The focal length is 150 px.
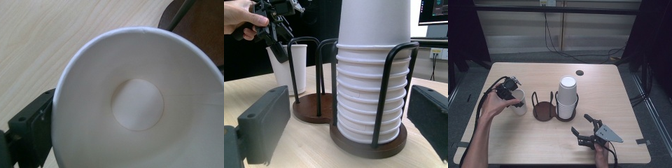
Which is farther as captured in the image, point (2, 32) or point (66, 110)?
point (2, 32)

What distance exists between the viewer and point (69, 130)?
0.262 ft

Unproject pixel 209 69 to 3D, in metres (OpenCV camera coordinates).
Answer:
(0.044, -0.006, 0.067)

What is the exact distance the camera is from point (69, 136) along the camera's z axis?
0.079 metres

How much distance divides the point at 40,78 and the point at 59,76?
0.97 inches

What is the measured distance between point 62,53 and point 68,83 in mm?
127

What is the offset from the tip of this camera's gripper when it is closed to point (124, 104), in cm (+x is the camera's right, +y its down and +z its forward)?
(-0.1, 1.1, 2.5)

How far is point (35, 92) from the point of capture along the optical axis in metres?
0.188

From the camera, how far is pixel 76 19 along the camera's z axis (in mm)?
192

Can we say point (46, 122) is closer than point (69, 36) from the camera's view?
Yes

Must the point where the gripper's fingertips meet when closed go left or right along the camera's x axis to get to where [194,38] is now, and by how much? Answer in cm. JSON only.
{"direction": "right", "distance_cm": 8.0}

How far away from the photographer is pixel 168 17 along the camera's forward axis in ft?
0.569

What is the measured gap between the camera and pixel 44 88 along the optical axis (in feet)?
0.617

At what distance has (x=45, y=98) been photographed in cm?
7.5

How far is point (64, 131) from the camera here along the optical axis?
3.03 inches

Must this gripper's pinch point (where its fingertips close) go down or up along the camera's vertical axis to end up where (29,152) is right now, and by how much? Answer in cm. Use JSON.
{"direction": "down", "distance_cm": 2.0}

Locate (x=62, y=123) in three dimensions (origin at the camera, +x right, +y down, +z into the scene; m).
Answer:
(-0.025, 0.020, 0.077)

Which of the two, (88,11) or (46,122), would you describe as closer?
(46,122)

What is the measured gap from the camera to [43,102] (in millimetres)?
72

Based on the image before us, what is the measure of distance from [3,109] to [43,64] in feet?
0.241

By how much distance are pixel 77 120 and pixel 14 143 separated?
3.3 cm

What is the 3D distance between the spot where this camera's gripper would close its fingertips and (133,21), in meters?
0.113

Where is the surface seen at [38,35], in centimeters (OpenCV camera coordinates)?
(-9.3, -6.1, 19.3)

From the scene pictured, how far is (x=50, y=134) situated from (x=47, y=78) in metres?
0.130
